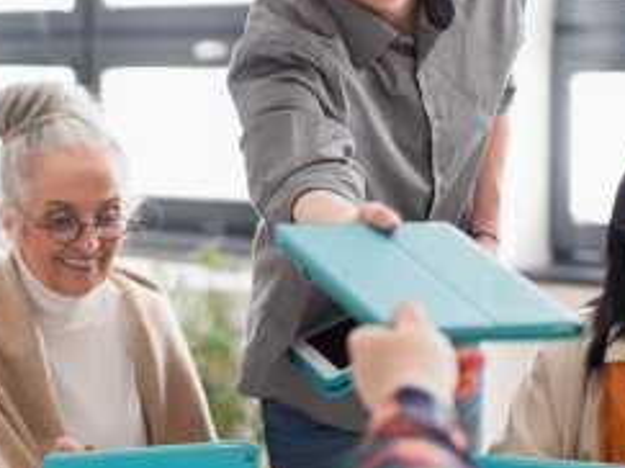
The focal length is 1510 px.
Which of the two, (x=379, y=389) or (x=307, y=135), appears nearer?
(x=379, y=389)

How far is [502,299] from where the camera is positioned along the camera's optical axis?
1196mm

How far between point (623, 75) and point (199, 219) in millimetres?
1655

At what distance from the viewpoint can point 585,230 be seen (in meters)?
4.00

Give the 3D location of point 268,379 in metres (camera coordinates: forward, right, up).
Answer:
(2.21, -0.06, -0.21)

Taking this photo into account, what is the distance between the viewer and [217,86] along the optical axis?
4941mm

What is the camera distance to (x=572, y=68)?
3.99 metres

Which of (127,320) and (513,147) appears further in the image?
(513,147)

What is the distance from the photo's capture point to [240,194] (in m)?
4.91

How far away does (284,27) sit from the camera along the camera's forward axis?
2115mm

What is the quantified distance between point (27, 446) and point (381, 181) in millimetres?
630

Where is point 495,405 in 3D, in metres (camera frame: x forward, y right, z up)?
(3.70, 0.45, -0.42)

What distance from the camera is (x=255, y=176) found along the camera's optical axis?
2.04 m

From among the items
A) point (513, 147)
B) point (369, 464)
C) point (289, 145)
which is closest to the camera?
point (369, 464)

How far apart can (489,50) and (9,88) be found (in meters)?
0.74

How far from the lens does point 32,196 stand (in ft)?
7.37

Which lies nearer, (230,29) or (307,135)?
(307,135)

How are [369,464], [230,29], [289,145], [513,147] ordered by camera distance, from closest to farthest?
1. [369,464]
2. [289,145]
3. [513,147]
4. [230,29]

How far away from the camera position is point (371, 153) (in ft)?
7.09

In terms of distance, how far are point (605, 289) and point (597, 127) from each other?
170 cm

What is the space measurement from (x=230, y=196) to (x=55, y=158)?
270 cm

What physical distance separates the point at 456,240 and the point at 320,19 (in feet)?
2.68

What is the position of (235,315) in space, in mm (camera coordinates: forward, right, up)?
(4400, -225, -236)
